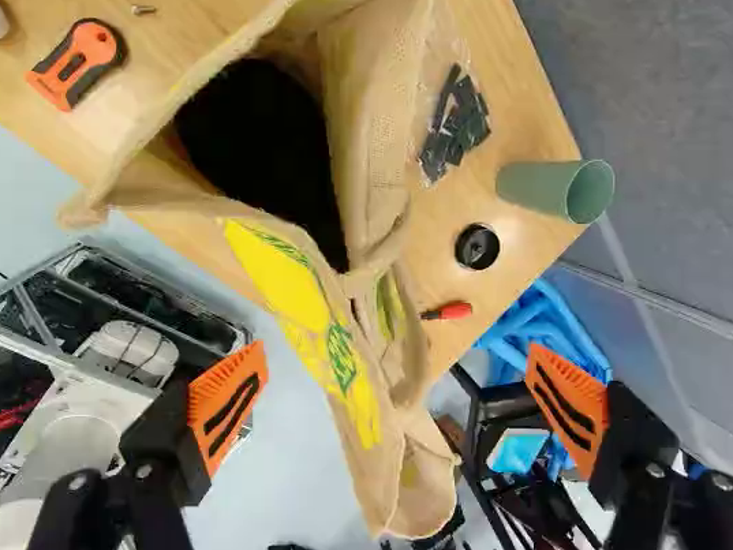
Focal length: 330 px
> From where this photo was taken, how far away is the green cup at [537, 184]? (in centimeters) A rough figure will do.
It's about 46 centimeters away.
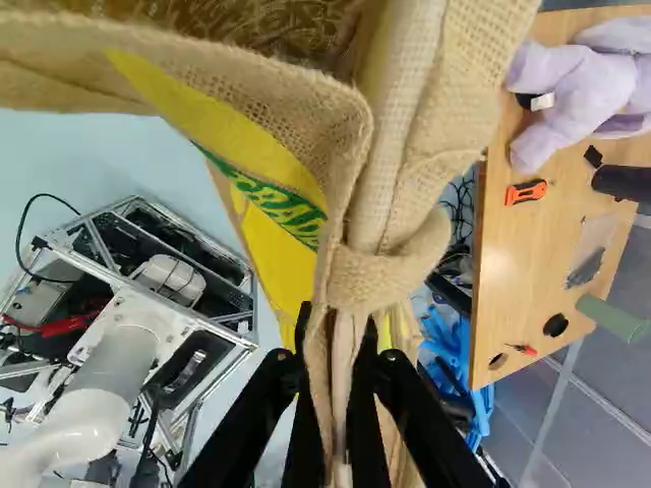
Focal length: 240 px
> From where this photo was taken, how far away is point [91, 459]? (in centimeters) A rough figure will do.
It's about 39 centimeters away.
